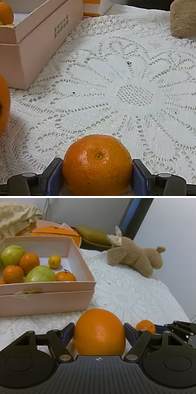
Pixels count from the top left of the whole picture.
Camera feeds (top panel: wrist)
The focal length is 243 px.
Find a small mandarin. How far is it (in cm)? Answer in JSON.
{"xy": [97, 171], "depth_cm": 11.7}
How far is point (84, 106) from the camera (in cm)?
21.4
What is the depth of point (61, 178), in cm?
12.5
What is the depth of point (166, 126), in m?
0.198
